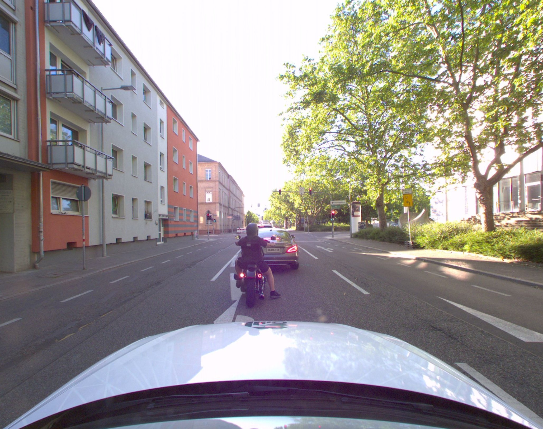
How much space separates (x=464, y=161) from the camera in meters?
14.7

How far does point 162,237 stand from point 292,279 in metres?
17.4

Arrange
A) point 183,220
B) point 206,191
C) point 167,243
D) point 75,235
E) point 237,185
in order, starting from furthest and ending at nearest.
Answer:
point 237,185
point 206,191
point 183,220
point 167,243
point 75,235

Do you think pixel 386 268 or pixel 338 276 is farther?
pixel 386 268

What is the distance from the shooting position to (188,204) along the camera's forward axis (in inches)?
1095

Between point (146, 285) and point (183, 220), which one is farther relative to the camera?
point (183, 220)

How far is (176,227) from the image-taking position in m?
23.9

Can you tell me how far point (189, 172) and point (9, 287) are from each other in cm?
2289

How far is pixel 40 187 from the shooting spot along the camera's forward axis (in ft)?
30.4

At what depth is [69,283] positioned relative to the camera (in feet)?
24.2

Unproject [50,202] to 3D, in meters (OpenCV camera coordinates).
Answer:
(-8.76, -0.47, 9.80)

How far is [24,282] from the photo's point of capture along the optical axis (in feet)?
24.0

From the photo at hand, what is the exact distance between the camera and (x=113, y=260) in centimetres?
1187

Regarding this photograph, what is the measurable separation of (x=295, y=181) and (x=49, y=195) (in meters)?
46.5

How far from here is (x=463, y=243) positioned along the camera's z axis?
11796mm

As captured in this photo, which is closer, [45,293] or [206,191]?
[45,293]

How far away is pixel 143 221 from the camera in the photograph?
1735 cm

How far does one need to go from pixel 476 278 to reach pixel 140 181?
18229mm

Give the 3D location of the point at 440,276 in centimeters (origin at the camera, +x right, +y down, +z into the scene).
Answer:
(497, 181, 771)

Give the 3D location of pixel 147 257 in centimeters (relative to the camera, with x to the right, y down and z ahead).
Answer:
(-663, 224, 1333)

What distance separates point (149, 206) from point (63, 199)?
304 inches

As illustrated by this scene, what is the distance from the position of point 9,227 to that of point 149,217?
9825 millimetres

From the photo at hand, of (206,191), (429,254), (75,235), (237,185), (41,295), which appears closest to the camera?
(41,295)
